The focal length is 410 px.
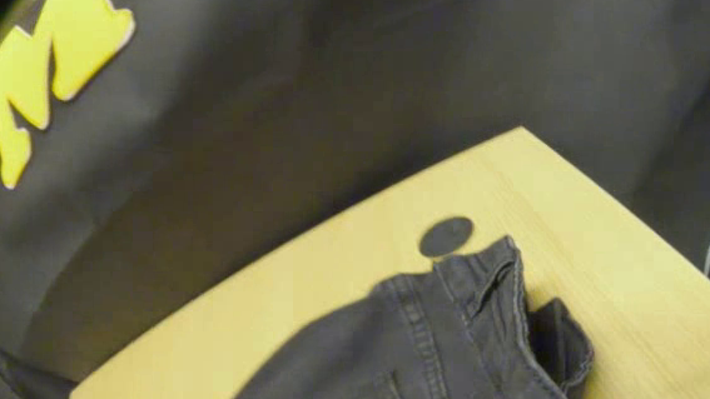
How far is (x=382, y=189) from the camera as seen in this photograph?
1.665 feet

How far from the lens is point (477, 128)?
1.555ft

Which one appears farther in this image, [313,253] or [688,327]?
[313,253]

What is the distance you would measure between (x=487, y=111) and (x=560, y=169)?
0.158m

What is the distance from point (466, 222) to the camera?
0.341m

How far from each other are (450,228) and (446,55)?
22.9 cm

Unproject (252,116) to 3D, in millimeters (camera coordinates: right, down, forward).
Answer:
(-121, -102, 430)

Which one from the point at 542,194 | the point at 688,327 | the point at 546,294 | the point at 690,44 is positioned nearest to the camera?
the point at 688,327

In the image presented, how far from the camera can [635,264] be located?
198 millimetres

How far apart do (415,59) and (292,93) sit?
139 millimetres

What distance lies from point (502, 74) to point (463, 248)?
26.2 centimetres

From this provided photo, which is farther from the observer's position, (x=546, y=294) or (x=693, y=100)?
(x=693, y=100)

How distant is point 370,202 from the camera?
1.573 feet

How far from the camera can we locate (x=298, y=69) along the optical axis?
1.355ft

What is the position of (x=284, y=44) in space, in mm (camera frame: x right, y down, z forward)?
(-91, -181, 396)

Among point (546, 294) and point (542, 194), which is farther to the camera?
point (542, 194)

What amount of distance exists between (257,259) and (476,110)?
1.158 feet

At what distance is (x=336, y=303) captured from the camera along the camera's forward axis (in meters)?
0.346

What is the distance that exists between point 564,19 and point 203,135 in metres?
0.436

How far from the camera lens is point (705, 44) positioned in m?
0.345

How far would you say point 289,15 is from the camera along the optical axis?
0.381 m

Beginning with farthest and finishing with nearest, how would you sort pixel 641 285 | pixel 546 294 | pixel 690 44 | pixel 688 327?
pixel 690 44 → pixel 546 294 → pixel 641 285 → pixel 688 327

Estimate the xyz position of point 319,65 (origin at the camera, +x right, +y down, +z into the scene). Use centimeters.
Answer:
(-5.0, -16.0, 41.5)
